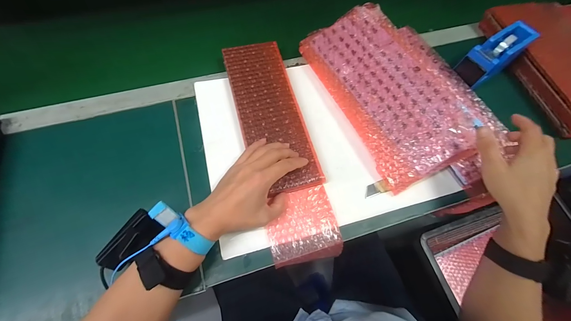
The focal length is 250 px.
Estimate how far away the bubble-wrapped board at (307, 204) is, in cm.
39.2
